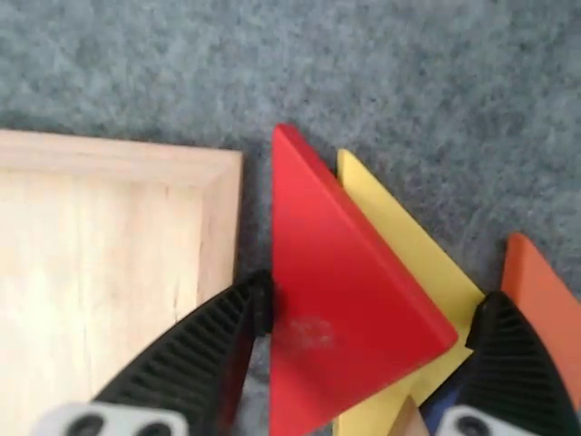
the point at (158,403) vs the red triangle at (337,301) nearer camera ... the point at (158,403)
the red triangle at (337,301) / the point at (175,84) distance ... 74mm
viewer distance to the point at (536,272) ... 117mm
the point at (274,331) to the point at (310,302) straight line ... 16mm
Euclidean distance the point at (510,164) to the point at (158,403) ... 110mm
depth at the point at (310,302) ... 112mm
